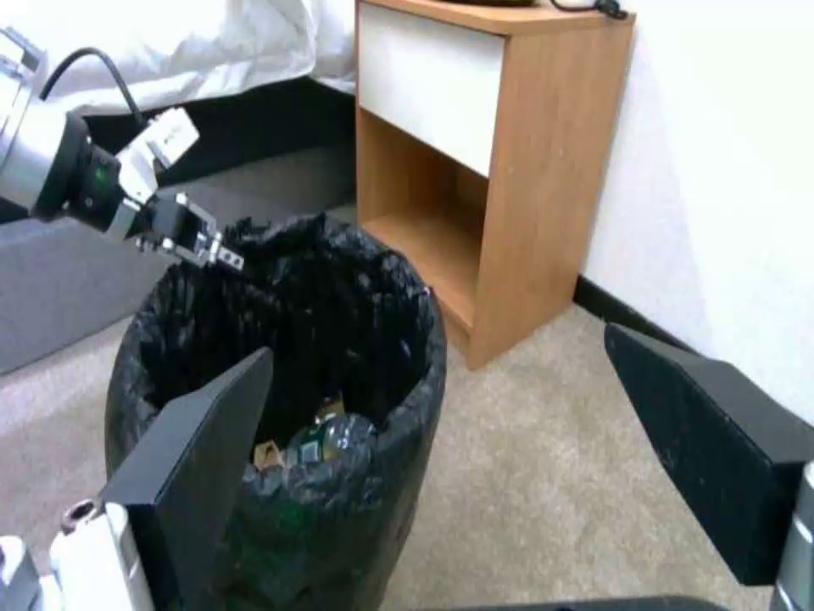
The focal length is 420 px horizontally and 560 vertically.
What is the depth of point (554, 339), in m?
0.828
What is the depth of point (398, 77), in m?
0.726
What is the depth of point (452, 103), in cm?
63.7
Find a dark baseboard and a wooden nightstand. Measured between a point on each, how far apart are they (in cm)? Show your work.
Dark baseboard: pixel (592, 298), depth ≈ 88.4 cm
Wooden nightstand: pixel (487, 107), depth ≈ 58.5 cm
Gap in the image plane ≈ 34.4 cm
Depth gap = 88.4 − 58.5 = 29.9 cm
Total distance = √(gap in the image plane² + depth gap²) = √(34.4² + 29.9²) = 45.6 cm
